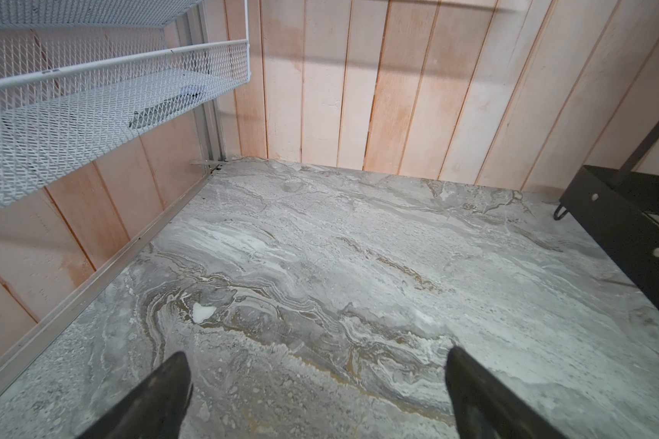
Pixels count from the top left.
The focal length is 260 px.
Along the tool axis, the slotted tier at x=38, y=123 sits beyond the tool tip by 0.08 m.
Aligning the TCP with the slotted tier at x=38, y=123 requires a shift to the left.
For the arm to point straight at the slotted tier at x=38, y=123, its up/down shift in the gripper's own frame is 0.07 m up.
